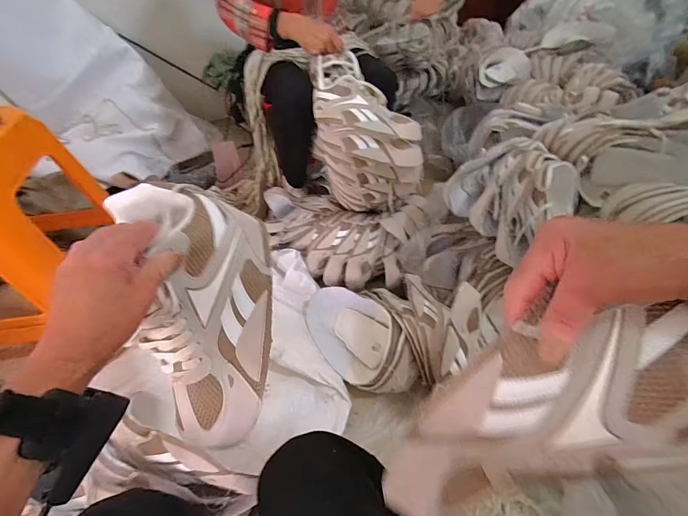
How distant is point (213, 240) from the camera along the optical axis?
1.030 feet

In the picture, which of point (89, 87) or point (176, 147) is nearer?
point (89, 87)

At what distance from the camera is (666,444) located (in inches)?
7.55

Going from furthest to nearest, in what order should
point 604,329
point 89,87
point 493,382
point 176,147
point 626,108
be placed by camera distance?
point 176,147, point 89,87, point 626,108, point 493,382, point 604,329

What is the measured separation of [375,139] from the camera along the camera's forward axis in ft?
2.368

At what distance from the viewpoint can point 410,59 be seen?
1248mm

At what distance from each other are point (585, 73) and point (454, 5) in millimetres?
507

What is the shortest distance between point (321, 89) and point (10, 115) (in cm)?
60.2

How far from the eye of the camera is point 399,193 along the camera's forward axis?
2.764 ft

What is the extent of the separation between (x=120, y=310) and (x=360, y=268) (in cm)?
65.1

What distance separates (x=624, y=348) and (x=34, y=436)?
325mm

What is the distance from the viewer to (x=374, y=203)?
33.63 inches

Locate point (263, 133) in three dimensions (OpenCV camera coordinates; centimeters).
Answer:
(-24.6, -38.0, 107.2)

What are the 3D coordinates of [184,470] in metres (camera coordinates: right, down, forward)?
(-0.229, 0.304, 0.503)

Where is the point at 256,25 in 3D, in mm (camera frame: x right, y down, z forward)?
(-203, -537, 811)

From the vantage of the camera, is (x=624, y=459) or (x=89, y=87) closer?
(x=624, y=459)

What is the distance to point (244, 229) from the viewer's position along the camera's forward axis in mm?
335

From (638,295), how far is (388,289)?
25.33 inches

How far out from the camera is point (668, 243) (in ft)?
0.577

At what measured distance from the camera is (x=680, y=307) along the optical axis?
0.639 ft

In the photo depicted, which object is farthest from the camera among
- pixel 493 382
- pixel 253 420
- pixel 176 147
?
pixel 176 147

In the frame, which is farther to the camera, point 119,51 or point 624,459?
point 119,51

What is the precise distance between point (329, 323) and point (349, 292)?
0.286 feet
